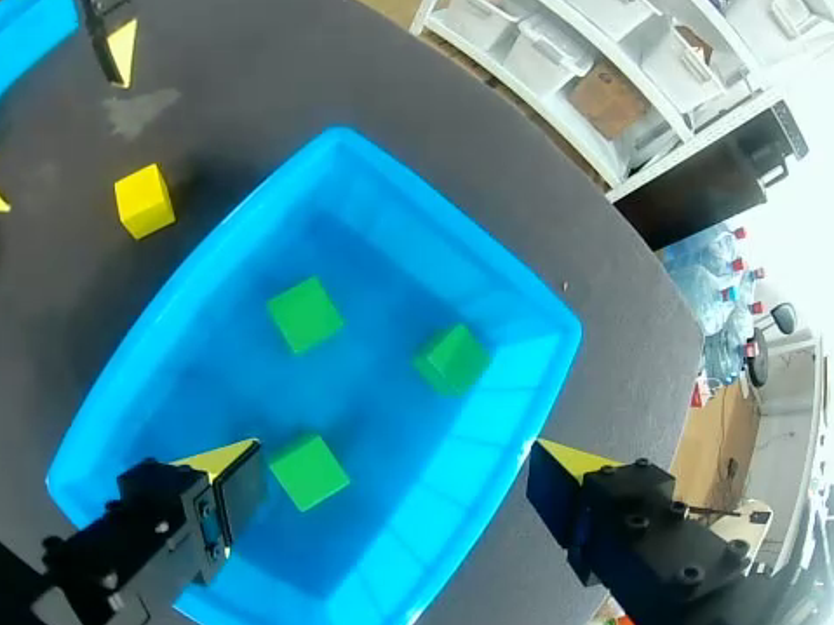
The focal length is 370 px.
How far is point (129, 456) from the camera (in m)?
0.150
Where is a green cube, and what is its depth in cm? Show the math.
Pixel: (307, 319)
Edges: (290, 290), (321, 342)
Size in pixels = sqrt((321 - 290)^2 + (342 - 290)^2) = 61 px
True size ≈ 3.0 cm
Distance = focal length * true size / size in pixels = 370 * 3.0 / 61 = 18.2 cm
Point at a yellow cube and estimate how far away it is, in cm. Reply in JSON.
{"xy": [145, 208], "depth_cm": 16.2}
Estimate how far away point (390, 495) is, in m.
0.194
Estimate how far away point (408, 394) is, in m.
0.211
